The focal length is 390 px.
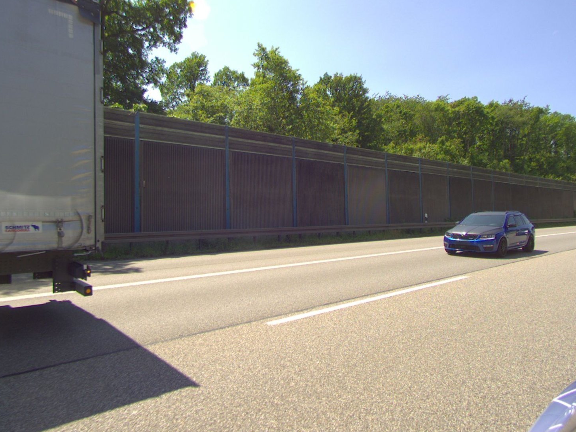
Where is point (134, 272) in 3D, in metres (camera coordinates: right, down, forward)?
(-3.62, 1.29, 8.99)

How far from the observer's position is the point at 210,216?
15.9 m

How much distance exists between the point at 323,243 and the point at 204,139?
6.65 metres

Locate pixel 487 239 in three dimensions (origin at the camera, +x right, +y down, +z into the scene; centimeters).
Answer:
(629, 72, 1315)

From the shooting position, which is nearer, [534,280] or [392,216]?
[534,280]

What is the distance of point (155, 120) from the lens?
14.3 m

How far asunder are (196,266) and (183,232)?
144 inches

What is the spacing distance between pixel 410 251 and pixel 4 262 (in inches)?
492

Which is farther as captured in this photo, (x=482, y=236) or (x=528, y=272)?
(x=482, y=236)

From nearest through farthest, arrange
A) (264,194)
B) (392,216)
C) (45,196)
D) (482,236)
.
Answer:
(45,196), (482,236), (264,194), (392,216)

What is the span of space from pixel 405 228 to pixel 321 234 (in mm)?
8173

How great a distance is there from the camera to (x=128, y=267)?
10.0 metres

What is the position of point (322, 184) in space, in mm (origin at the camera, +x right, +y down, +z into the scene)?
(1768, -1559, 20681)

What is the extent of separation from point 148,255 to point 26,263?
26.4 ft

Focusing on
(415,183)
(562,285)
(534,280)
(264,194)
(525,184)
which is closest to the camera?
(562,285)

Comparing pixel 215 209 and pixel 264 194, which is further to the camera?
pixel 264 194

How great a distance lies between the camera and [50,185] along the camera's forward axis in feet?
14.7

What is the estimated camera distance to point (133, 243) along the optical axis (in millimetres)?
13306

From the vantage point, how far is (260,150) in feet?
58.8

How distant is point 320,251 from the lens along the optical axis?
14153mm

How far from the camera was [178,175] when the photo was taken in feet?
49.0

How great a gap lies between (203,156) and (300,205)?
19.0 feet

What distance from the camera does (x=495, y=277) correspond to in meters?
9.21
